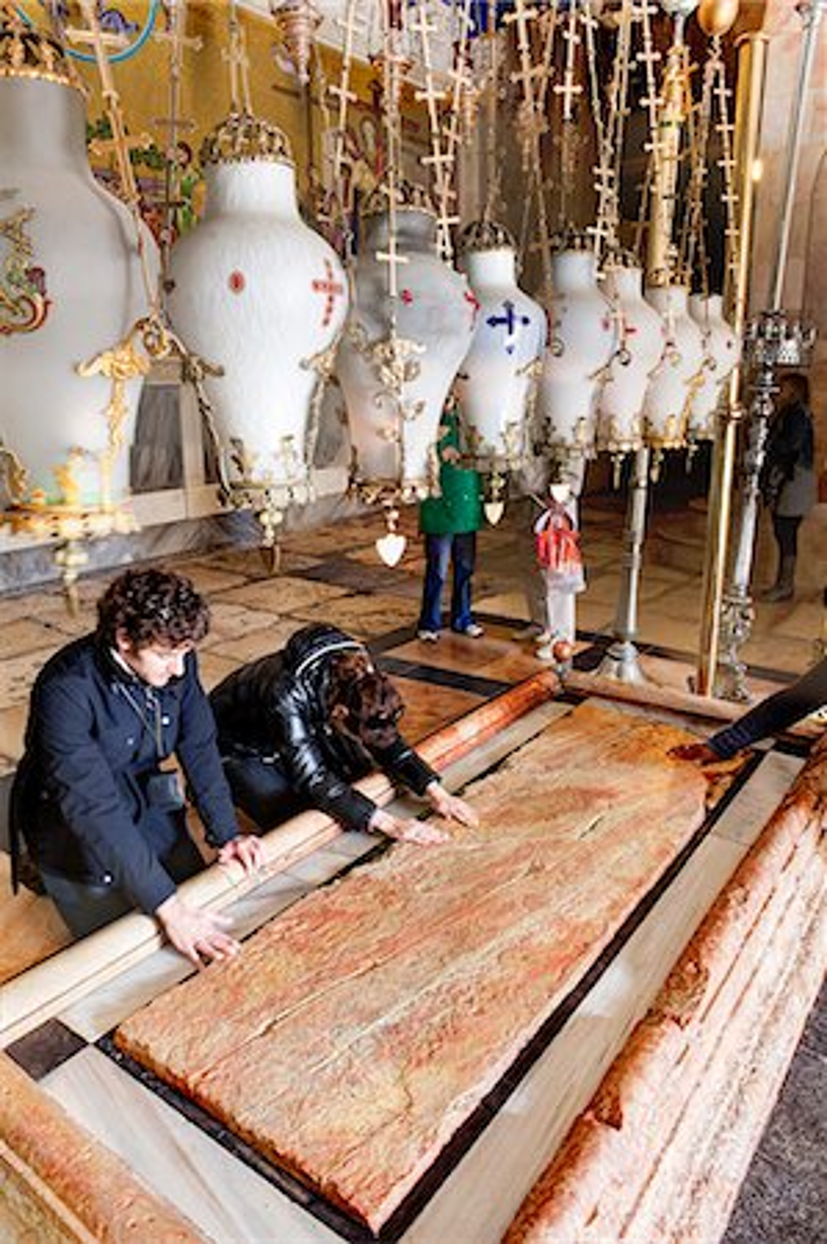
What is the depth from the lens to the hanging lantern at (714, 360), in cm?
244.3
